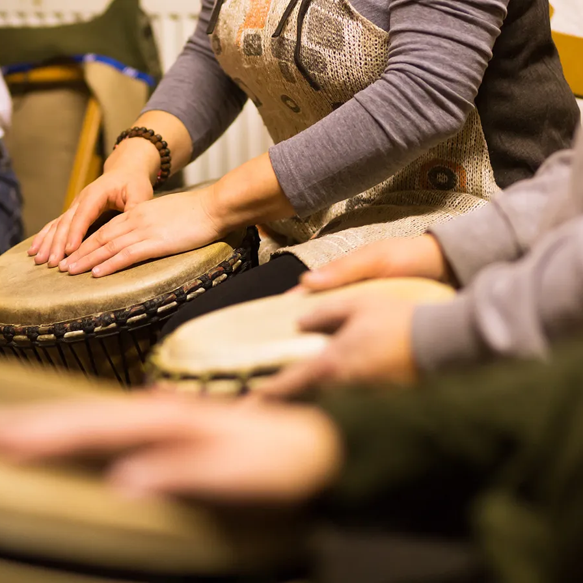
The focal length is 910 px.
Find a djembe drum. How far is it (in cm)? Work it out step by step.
Pixel: (261, 337)
Endpoints: (150, 374), (448, 287)
Size in the image = √((448 − 150)² + (374 − 287)²) = 310 px
Physical size ≈ 28.4 cm
Distance from the camera = focal length × physical size / size in the image = 910 × 28.4 / 310 = 83.4 cm
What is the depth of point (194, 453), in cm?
58.5
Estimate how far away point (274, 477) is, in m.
0.574
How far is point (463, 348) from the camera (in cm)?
69.8
